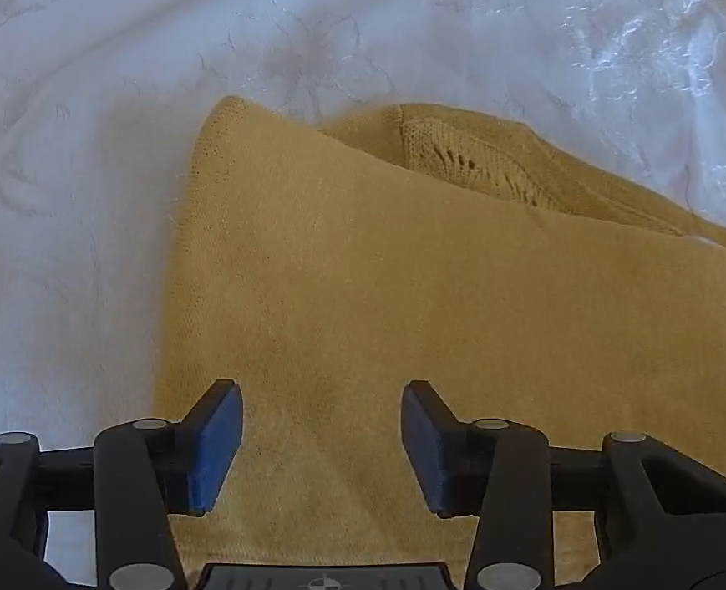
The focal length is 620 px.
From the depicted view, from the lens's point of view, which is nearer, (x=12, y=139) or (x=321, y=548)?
(x=321, y=548)

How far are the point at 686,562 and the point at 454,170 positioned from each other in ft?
0.57

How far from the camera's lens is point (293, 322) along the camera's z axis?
0.19m

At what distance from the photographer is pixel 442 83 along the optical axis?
23.7 centimetres

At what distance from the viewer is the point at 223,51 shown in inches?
9.24

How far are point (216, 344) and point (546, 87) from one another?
169 millimetres

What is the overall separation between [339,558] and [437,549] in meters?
0.03

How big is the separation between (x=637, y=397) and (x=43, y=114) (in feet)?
0.79

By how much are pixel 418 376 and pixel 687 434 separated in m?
0.09

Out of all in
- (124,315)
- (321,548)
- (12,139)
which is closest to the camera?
(321,548)

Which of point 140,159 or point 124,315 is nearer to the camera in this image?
point 124,315

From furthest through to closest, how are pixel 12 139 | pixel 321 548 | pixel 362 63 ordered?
pixel 362 63
pixel 12 139
pixel 321 548

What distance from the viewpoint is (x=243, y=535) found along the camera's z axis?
0.535 feet

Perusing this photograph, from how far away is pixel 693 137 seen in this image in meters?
0.25

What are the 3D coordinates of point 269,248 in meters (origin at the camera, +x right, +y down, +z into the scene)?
(-0.029, -0.014, 0.193)

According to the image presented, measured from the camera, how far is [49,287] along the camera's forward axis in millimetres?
184

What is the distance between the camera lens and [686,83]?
259 mm

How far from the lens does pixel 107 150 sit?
20.9 centimetres

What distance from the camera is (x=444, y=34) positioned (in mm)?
249

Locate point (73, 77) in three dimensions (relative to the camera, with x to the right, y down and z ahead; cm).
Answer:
(-11.7, -8.8, 22.3)

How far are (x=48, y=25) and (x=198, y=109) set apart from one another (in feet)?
0.32

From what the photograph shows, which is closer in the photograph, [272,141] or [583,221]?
[272,141]

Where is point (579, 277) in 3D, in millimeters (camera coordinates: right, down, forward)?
(75, -5, 206)
